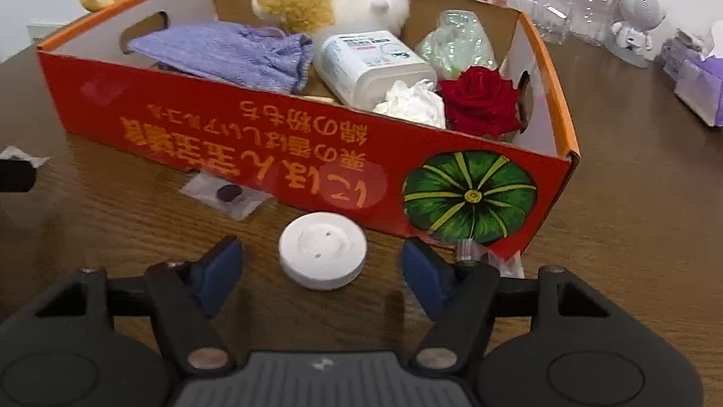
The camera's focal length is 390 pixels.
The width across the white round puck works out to 0.041 m.
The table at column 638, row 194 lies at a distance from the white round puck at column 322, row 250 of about 0.243 m.
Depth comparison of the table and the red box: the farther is the table.
